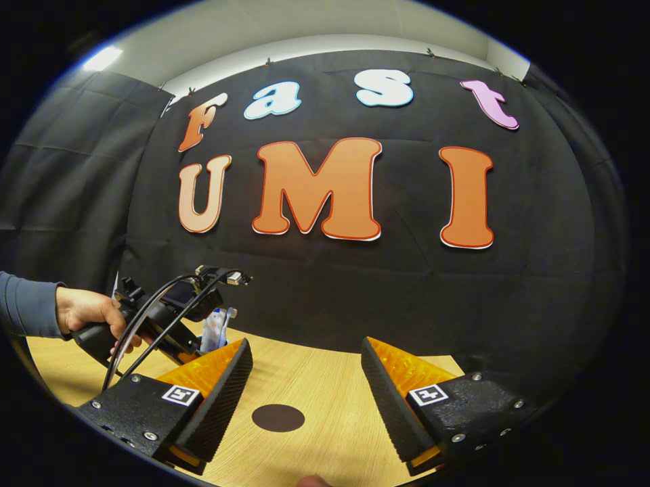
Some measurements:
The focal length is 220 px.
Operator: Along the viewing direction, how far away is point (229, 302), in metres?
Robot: about 0.61 m
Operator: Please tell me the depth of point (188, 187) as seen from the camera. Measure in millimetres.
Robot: about 630 mm
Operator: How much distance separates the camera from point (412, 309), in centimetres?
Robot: about 48 cm
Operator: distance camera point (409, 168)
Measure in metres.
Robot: about 0.45 m
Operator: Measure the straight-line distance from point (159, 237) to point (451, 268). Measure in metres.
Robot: about 0.98 m
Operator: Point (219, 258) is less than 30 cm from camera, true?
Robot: no
